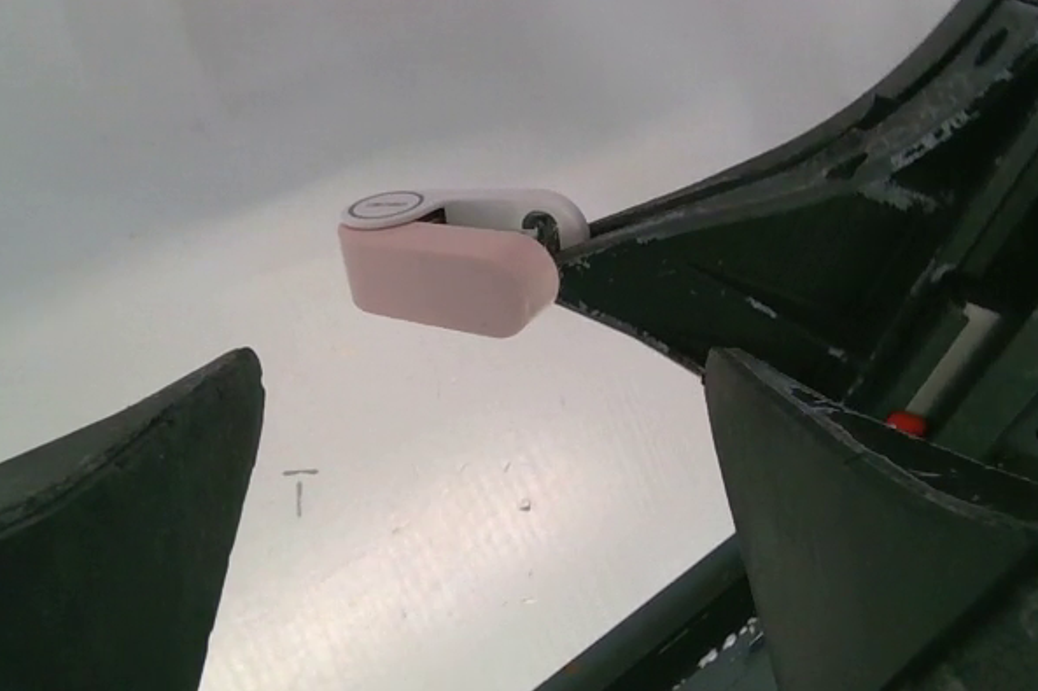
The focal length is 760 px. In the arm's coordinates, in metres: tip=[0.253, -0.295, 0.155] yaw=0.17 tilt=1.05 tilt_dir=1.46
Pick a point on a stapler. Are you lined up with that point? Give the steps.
Stapler: at (447, 263)
Spot straight below the gripper: (317, 363)
Offset right in the picture ≈ 0.005 m
Offset up in the picture ≈ 0.024 m
Picture right, in the arm's axes = (cos(yaw), sin(yaw)) = (cos(0.17), sin(0.17)) = (0.986, 0.169)
Picture up, in the arm's axes = (-sin(yaw), cos(yaw)) = (-0.169, 0.986)
Move = offset right × picture right + offset up × picture up = 0.005 × (0.986, 0.169) + 0.024 × (-0.169, 0.986) = (0.001, 0.025) m
Goal = tip + move = (0.253, -0.295) + (0.001, 0.025) = (0.254, -0.270) m
Length of the move = √(0.001² + 0.025²) = 0.025 m
Lined up (within 0.02 m)? 0.025 ≥ 0.02, so no
